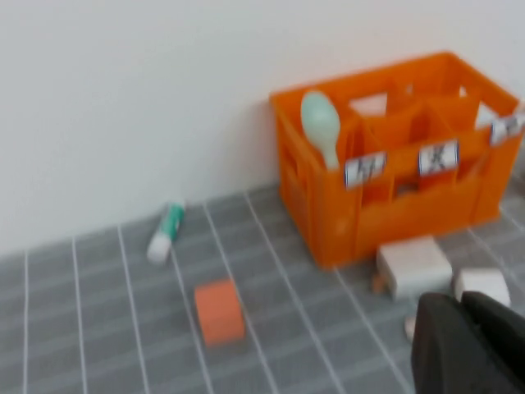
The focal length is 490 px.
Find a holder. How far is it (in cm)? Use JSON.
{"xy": [394, 176], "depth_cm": 43.7}
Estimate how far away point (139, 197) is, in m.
0.547
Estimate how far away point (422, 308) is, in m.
0.106
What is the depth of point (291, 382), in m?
0.406
